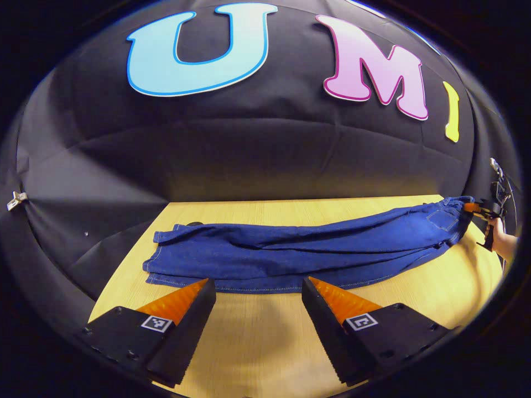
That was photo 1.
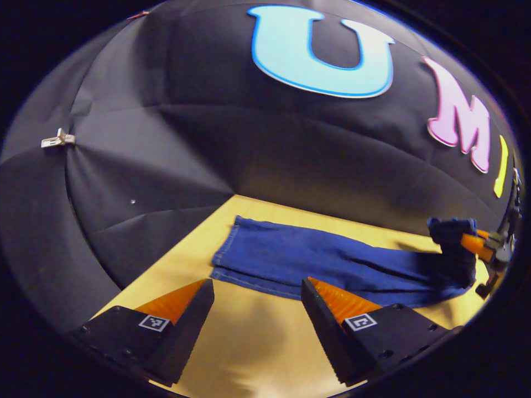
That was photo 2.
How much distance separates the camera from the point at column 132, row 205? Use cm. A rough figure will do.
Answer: 42
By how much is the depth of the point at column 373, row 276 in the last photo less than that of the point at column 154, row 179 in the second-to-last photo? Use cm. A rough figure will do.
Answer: 18
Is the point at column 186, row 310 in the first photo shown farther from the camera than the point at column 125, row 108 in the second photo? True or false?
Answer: False
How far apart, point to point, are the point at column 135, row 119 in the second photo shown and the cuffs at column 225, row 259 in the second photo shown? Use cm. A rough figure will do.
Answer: 46
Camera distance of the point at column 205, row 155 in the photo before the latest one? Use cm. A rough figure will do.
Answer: 40
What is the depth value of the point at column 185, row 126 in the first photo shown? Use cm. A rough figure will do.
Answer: 33
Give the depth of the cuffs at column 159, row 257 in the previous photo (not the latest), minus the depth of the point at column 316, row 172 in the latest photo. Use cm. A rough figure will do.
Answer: -12
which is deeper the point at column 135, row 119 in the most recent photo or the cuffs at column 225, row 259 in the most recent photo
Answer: point at column 135, row 119 in the most recent photo
